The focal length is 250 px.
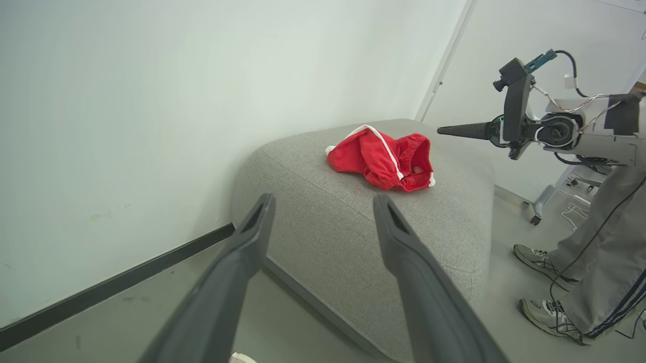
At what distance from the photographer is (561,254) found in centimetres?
100.8

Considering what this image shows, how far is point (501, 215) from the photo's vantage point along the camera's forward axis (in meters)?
1.511

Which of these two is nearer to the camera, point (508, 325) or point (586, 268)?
point (508, 325)

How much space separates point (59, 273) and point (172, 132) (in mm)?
313

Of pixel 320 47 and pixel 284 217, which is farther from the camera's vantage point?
pixel 320 47

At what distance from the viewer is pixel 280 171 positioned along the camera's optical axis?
51.6 centimetres

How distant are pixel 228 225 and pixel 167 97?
40.7 centimetres

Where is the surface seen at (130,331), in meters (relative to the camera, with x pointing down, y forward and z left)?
(0.274, 0.459, 0.383)

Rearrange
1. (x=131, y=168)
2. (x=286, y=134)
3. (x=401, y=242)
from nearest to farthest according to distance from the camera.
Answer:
(x=401, y=242) < (x=131, y=168) < (x=286, y=134)

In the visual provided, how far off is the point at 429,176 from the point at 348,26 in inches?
18.69

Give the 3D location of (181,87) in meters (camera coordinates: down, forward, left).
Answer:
(-0.183, 0.415, 0.248)

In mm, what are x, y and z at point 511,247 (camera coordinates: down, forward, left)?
(274, 1194, -929)

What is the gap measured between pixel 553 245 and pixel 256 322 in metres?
1.668

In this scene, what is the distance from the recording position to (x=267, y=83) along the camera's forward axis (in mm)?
557

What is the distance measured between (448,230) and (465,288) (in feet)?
0.337

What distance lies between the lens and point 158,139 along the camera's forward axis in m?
0.428

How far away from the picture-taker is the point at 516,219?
4.952 feet

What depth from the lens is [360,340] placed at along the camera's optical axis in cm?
50.3

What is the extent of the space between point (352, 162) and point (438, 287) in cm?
43.5

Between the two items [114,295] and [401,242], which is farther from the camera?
[114,295]

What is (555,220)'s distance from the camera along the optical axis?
1.709 meters

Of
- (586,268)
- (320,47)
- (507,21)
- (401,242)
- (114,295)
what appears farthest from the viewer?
(507,21)

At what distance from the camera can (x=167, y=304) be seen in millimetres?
524
